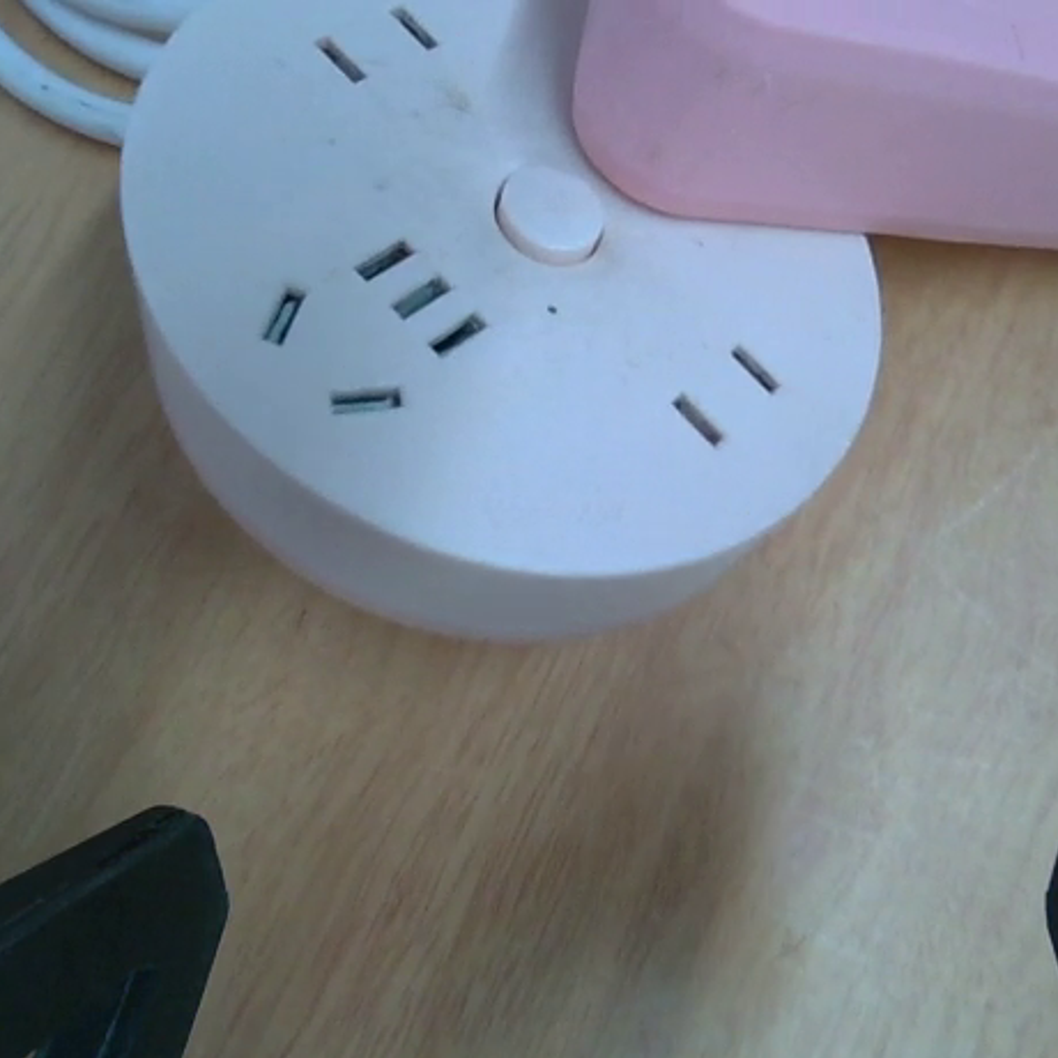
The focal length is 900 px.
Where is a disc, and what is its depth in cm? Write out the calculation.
Position in the image: (502, 346)
Edge pixels: (143, 320), (882, 320)
Apparent size = 882 - 143 = 739 px
Actual size ~ 9.5 cm
Distance from the camera = focal length * actual size / apparent size = 900 * 9.5 / 739 = 11.6 cm
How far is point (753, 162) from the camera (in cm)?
11.5
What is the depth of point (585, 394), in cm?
10.9
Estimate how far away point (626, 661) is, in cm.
15.1
